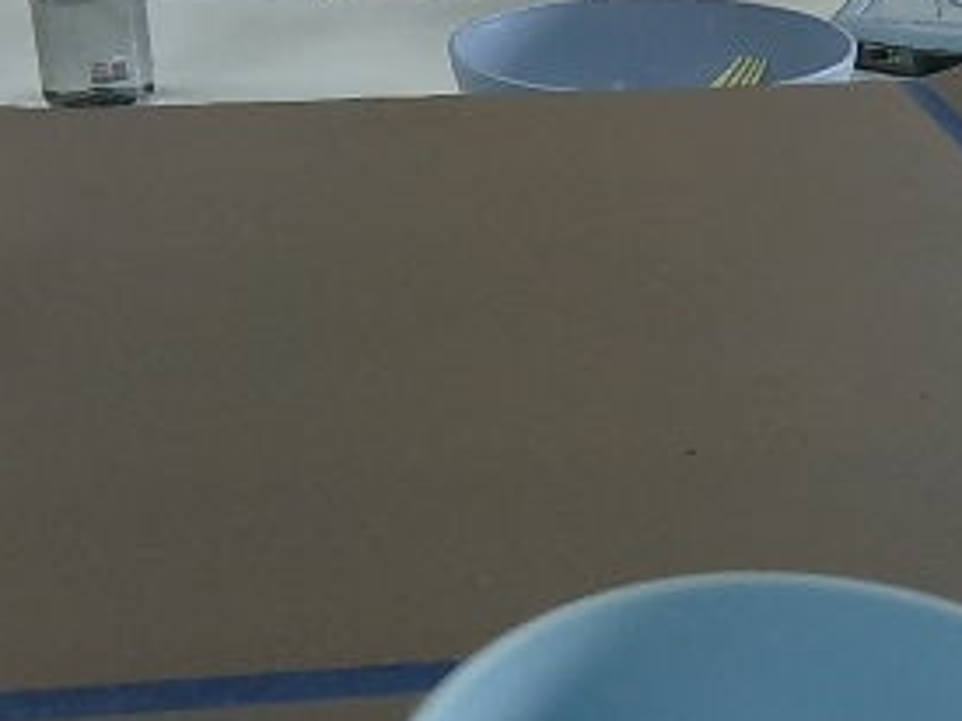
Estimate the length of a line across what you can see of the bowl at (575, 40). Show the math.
Real size ≈ 19.8 cm
Edge pixels: (449, 48), (848, 38)
Size in pixels = √((848 − 449)² + (48 − 38)²) = 399 px
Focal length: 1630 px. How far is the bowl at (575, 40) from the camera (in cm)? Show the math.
Depth = focal length × real size / size in pixels = 1630 × 19.8 / 399 = 80.9 cm
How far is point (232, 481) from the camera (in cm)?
38.0
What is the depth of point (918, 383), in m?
0.428
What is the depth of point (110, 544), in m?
0.355
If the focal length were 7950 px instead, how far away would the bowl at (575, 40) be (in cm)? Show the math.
Depth = focal length × real size / size in pixels = 7950 × 19.8 / 399 = 394.5 cm
